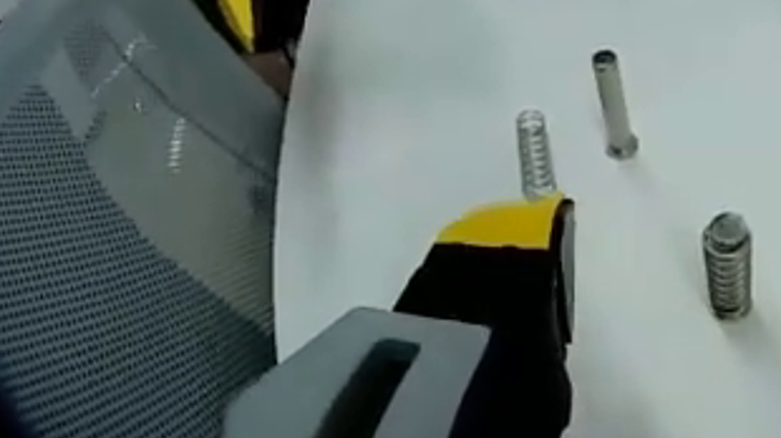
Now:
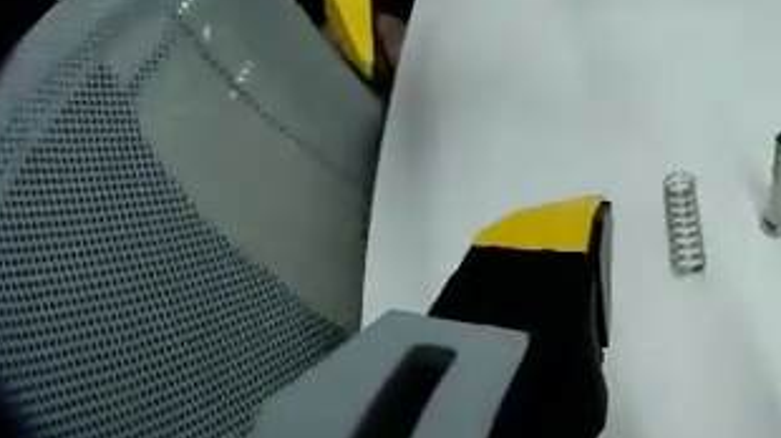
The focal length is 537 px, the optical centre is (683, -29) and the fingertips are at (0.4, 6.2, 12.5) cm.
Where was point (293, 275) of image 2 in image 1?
[211, 262]
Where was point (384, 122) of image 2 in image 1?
[284, 115]
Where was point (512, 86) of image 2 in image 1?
[397, 68]
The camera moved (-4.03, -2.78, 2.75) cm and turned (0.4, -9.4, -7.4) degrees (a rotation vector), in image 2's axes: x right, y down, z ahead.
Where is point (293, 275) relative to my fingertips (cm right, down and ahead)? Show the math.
Match in image 1: (211, 262)
Lens distortion: too large to triangulate
Depth ≈ 16.9 cm
Right of the camera ≈ -18.2 cm
Down from the camera ≈ 14.2 cm
Offset = (right, down, depth) - fingertips = (-18.2, 14.2, 16.9) - (0.4, 6.2, 12.5) = (-18.6, 8.0, 4.4) cm
Between the fingers? no
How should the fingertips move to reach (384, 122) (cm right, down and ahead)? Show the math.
Match in image 1: (284, 115)
Lens distortion: significant, but it mostly cancels in the depth
With the camera's turn undone = (284, 115) rotated by (-0.4, 9.4, 7.4) degrees = (393, 62)
Disparity in y = 62 - 122 = -60 px
Pixels from centre = 62 - (-29) = 91 px
Depth = (focal length × move down - pixels from centre × move ahead) / disparity = (537 × (-2.78) - 91 × 2.75) / (-60) = (-1492.86 - 250.25) / (-60) = -1743.11 / (-60) = 29.1 cm
Right of the camera ≈ -18.9 cm
Down from the camera ≈ 9.5 cm
Offset = (right, down, depth) - fingertips = (-18.9, 9.5, 29.1) - (0.4, 6.2, 12.5) = (-19.3, 3.3, 16.6) cm
Between the fingers? no
